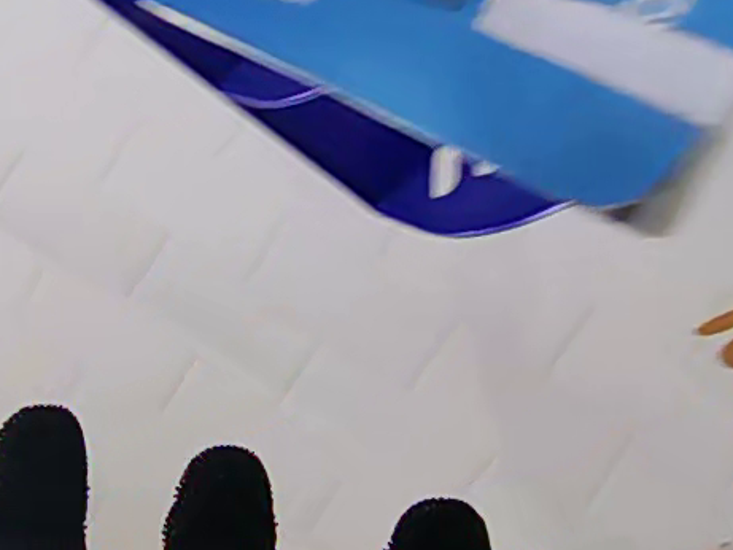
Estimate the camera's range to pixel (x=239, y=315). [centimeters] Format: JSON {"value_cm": 54.9}
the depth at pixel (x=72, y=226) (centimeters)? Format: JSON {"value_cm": 56.2}
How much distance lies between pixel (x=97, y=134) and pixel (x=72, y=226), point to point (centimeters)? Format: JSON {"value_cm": 6.3}
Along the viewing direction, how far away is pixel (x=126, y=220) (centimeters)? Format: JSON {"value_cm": 56.0}
